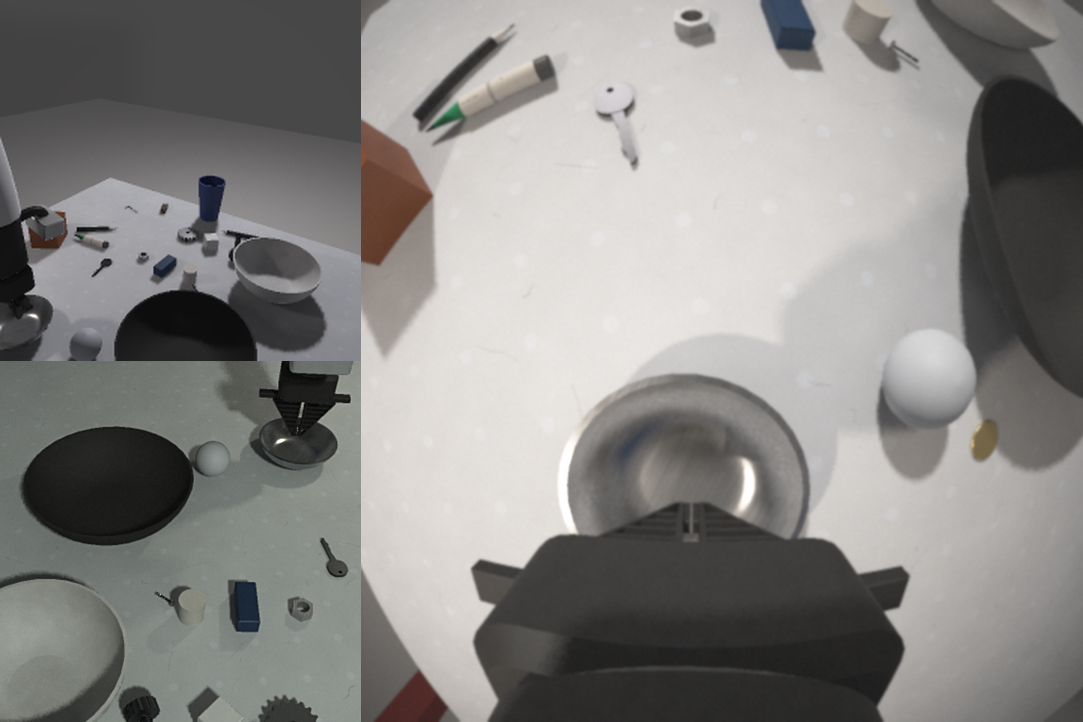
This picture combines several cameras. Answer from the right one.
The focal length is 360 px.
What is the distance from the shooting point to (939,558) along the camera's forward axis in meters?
0.168

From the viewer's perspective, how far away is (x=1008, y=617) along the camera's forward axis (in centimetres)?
17.8

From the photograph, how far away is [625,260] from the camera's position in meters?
0.151

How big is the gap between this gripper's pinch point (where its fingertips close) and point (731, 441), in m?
0.038

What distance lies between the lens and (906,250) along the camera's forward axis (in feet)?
0.523

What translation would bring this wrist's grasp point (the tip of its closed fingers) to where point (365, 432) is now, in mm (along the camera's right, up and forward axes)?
(-208, 8, 21)

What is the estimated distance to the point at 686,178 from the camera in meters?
0.152

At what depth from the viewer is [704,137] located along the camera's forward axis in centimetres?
15.1

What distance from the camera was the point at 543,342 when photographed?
150 millimetres

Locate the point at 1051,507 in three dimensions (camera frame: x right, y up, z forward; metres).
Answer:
(0.246, -0.105, 0.175)

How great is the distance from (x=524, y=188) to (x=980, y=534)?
0.324 meters

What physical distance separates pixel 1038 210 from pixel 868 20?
158mm

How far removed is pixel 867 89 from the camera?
0.155 metres

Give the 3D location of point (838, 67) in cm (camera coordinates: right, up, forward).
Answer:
(7.2, 16.7, 15.4)

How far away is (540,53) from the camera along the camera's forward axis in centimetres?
14.2

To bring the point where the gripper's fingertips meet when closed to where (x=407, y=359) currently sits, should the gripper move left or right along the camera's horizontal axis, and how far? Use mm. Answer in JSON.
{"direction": "left", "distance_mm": 160}

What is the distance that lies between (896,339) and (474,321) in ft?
0.671

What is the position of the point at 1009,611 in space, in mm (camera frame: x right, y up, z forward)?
(238, -198, 177)

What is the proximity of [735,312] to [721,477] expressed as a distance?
7.2cm

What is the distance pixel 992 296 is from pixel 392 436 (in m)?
0.353

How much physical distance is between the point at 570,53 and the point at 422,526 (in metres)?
0.296
